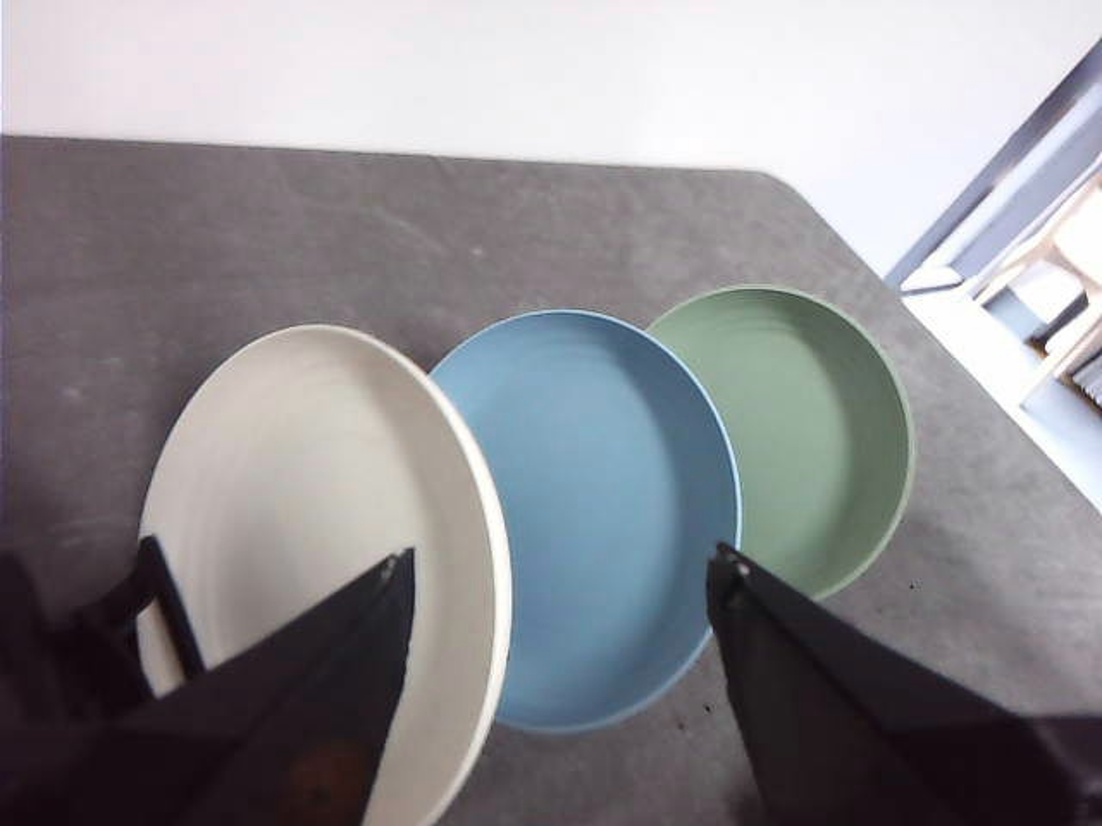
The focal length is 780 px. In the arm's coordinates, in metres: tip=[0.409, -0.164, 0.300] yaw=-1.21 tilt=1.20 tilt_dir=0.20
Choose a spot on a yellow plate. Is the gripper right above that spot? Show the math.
Yellow plate: pixel (319, 551)
Where the gripper would land: below the picture
Error right in the picture ≈ -0.033 m
Error up in the picture ≈ 0.126 m
Picture right, in the arm's axes = (cos(yaw), sin(yaw)) = (cos(-1.21), sin(-1.21)) = (0.353, -0.936)
Picture up, in the arm's axes = (-sin(yaw), cos(yaw)) = (0.936, 0.353)
Move = error right * picture right + error up * picture up = -0.033 * (0.353, -0.936) + 0.126 * (0.936, 0.353) = (0.106, 0.075) m
Goal = tip + move = (0.409, -0.164) + (0.106, 0.075) = (0.515, -0.089) m
Length of the move = sqrt(0.106^2 + 0.075^2) = 0.130 m
Lined up (within 0.02 m)? 0.130 >= 0.02, so no
